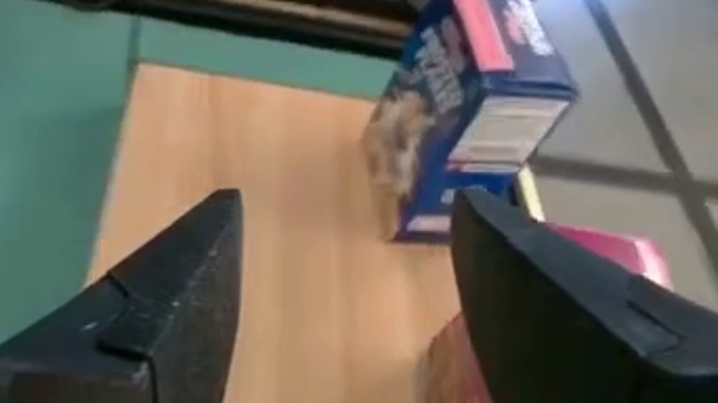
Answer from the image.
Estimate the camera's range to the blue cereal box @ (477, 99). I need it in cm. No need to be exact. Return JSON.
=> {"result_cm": 27}
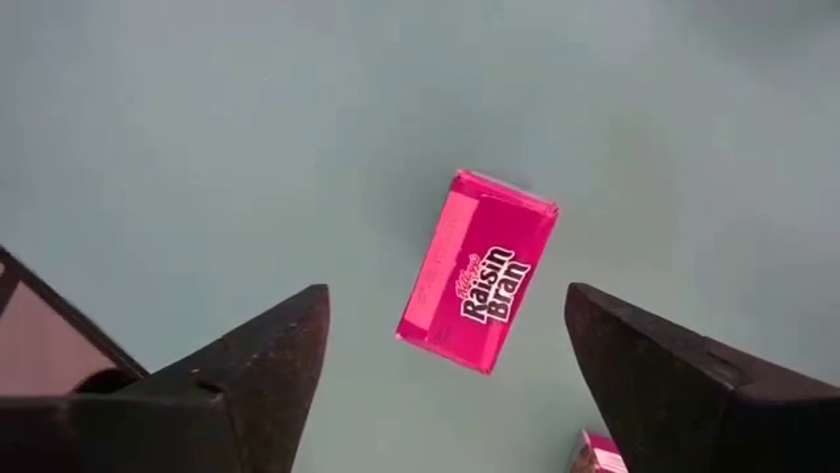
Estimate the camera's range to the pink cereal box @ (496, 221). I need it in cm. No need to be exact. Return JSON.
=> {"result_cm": 16}
